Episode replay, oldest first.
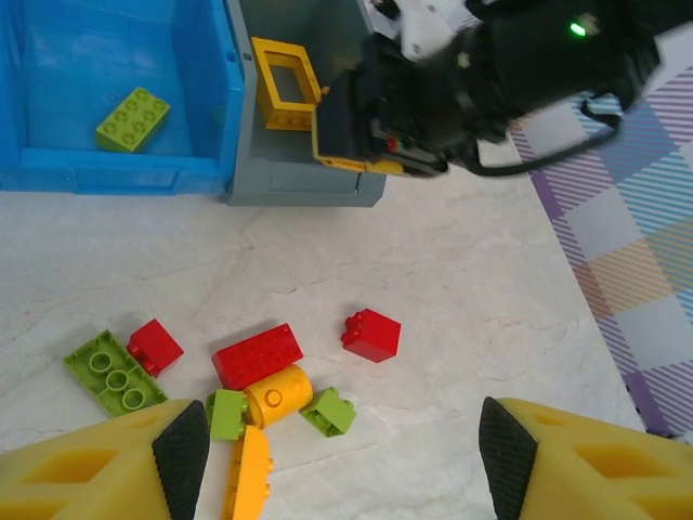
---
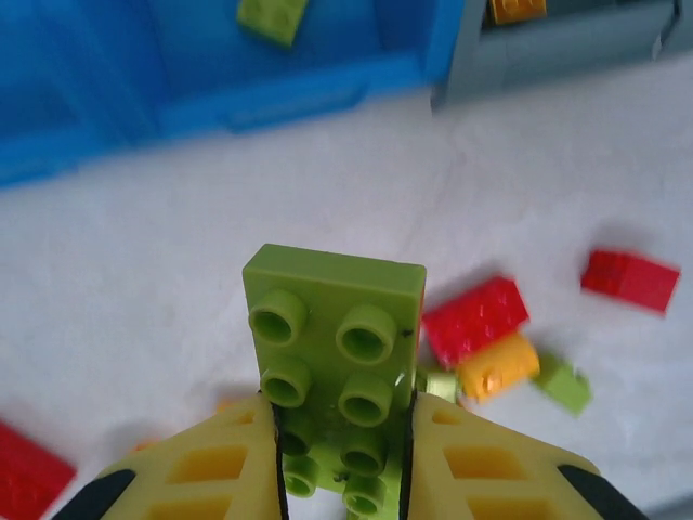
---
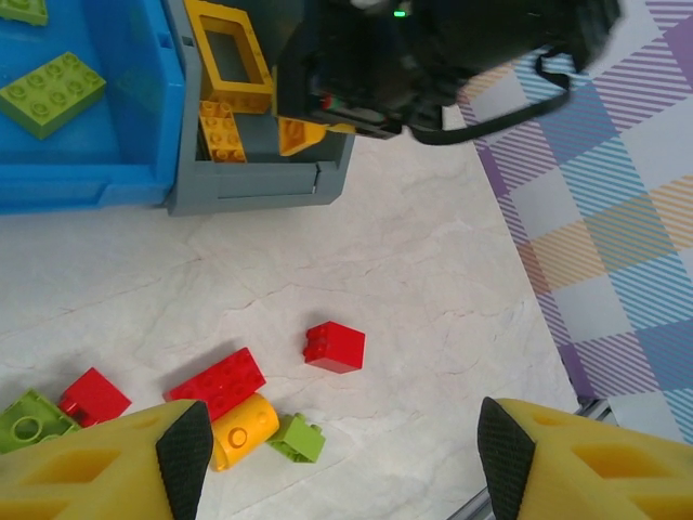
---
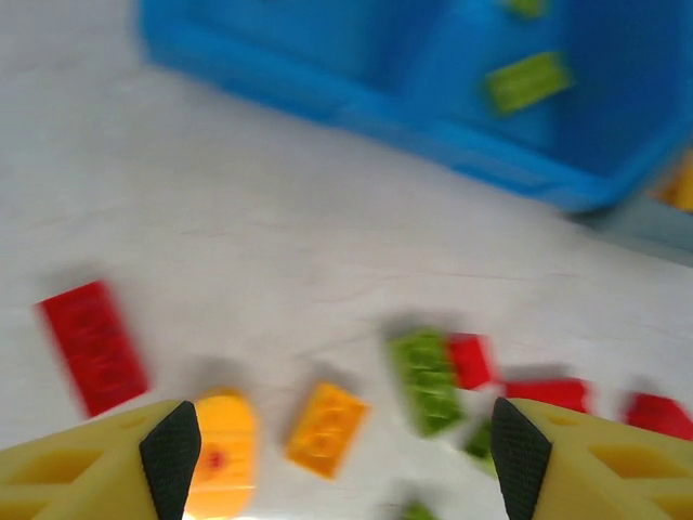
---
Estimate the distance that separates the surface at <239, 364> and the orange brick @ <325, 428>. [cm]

6.3 centimetres

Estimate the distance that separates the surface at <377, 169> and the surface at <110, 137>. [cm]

16.8 centimetres

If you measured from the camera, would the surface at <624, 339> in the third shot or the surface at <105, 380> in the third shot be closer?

the surface at <105, 380> in the third shot

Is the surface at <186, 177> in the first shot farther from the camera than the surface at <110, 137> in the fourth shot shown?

yes

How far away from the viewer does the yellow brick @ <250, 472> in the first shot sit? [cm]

27.8 centimetres

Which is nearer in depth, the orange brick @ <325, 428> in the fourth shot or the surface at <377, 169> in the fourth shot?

the orange brick @ <325, 428> in the fourth shot

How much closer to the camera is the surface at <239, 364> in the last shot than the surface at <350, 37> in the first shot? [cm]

18.4 centimetres

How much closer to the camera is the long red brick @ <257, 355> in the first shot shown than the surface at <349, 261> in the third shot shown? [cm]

10.6 centimetres

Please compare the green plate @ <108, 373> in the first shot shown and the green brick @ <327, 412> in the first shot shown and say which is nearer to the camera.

the green plate

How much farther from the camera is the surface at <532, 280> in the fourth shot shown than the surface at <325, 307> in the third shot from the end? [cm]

25.1 centimetres

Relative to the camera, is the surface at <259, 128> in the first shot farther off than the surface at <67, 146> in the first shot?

yes

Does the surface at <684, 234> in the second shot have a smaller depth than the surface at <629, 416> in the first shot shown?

yes

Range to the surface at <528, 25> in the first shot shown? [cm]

19.5 centimetres

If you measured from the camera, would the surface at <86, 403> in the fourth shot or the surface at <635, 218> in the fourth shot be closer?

the surface at <86, 403> in the fourth shot

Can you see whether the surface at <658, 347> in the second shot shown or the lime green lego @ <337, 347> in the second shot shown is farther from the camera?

the surface at <658, 347> in the second shot shown

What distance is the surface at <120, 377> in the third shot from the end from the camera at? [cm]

26.0 centimetres

